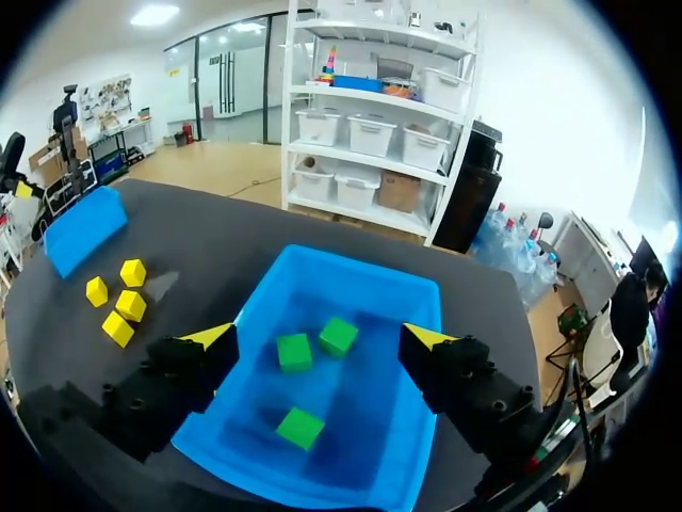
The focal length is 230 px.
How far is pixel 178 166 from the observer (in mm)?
2374

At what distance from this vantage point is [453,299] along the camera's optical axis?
29.4 cm

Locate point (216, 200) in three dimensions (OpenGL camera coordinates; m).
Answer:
(-0.241, 0.107, -0.442)

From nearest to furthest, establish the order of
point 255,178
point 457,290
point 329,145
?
1. point 457,290
2. point 329,145
3. point 255,178

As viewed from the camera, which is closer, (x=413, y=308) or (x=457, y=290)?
(x=413, y=308)

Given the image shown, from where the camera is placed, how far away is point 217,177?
6.981 ft

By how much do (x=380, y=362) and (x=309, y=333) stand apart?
85 mm

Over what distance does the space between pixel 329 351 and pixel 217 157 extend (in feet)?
10.223

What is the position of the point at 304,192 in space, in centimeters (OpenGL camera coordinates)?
(-16.6, 40.4, -157.5)

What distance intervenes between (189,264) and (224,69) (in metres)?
3.671

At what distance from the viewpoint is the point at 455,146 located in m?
1.294

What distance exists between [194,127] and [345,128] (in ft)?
10.351

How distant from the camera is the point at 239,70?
2.352m

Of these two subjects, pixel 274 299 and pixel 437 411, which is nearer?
pixel 437 411

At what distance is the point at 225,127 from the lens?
301.1 cm

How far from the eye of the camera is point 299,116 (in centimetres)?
125.9

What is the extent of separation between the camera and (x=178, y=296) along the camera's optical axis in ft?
0.834

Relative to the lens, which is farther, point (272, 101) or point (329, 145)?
point (272, 101)

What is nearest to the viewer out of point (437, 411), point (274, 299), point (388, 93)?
point (437, 411)

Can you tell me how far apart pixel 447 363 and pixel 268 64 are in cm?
350.7

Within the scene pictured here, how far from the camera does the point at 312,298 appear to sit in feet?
0.893

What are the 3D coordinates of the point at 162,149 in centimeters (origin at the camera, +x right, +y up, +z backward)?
(-304.5, 183.2, -303.6)

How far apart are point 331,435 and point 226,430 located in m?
0.099
